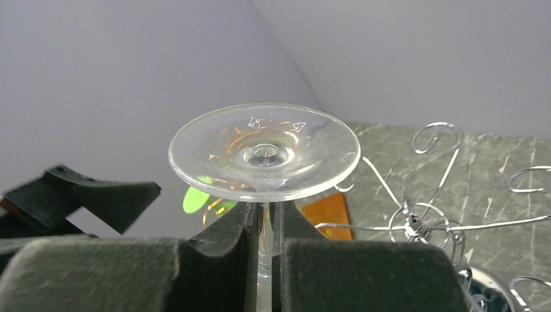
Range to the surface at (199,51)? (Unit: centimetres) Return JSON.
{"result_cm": 67.0}
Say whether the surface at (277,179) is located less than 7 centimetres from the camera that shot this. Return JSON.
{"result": false}
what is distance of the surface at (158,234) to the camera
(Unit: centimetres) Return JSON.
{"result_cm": 68.3}
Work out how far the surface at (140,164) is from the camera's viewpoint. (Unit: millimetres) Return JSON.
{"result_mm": 628}
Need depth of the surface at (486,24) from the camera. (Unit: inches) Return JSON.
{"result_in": 18.3}
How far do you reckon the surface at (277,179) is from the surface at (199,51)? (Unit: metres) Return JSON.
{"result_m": 0.650}
